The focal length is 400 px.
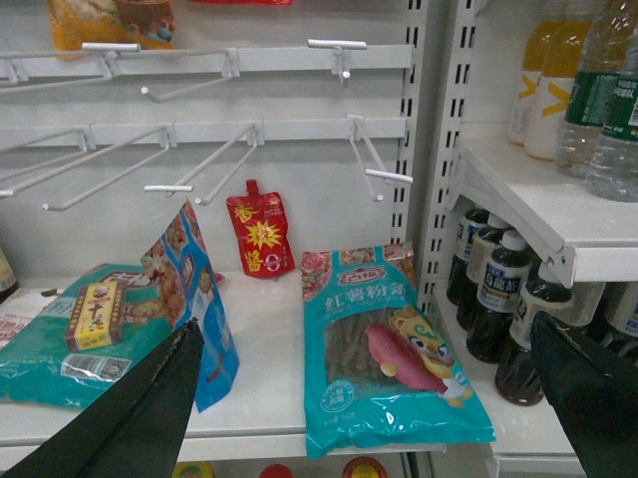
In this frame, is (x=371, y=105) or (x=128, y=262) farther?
(x=128, y=262)

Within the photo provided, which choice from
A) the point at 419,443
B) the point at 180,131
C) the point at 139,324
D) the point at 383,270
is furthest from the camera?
the point at 383,270

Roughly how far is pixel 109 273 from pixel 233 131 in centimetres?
30.5

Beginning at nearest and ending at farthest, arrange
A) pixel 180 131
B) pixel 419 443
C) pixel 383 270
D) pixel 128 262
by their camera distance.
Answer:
pixel 419 443, pixel 180 131, pixel 383 270, pixel 128 262

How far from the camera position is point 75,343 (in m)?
0.480

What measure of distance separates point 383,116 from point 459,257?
27.3cm

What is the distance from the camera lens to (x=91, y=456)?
6.1 cm

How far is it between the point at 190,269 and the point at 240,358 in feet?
0.545

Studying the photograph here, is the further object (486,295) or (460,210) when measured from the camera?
(460,210)

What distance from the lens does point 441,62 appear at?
608mm

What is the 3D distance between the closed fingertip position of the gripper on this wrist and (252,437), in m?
0.409

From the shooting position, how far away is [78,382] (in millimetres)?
458

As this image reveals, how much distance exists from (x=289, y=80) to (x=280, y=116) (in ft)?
0.174

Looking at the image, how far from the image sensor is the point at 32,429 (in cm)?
45.7

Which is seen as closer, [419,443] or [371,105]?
[419,443]

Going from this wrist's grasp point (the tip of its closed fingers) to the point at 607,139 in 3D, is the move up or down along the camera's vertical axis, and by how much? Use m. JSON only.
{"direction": "up", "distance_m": 0.132}

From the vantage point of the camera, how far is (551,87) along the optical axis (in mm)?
482

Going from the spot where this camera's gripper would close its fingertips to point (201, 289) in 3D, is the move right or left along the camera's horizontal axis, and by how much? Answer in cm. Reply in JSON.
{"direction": "left", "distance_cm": 15.6}

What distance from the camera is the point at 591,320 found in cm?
53.7

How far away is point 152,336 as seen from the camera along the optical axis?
0.517 m

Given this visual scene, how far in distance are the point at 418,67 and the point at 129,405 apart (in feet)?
2.058

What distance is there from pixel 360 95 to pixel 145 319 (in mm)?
446

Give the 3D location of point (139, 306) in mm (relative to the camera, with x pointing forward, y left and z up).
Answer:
(564, 266, -80)

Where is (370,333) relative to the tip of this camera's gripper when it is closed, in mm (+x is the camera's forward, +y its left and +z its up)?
(423, -47, -87)

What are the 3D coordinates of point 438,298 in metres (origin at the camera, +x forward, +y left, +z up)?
(0.766, -0.211, -0.093)

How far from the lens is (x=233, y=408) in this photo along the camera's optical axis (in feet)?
1.571

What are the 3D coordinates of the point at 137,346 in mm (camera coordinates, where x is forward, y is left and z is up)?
(496, 237, -120)
